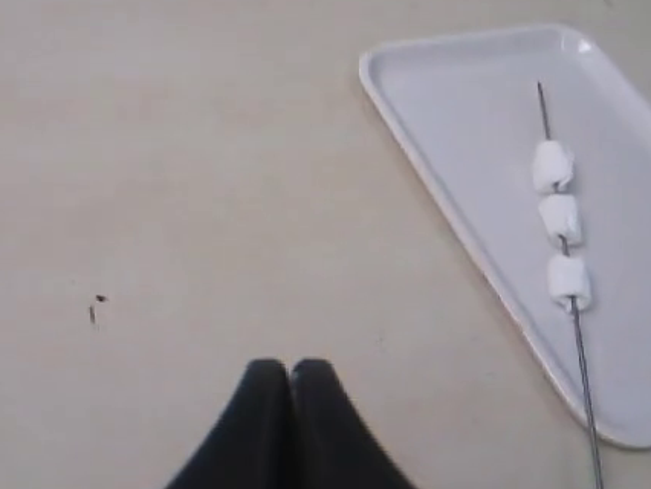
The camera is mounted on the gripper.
How far away from the viewer does the spot at 187,43 sit, in inches? Just the number.
Answer: 16.5
Of the spot at 25,396 and the spot at 275,187, which lies nearer to the camera?
Answer: spot at 25,396
For this photo, is the spot at 249,420 or the spot at 553,185 closer to the camera?
Answer: spot at 249,420
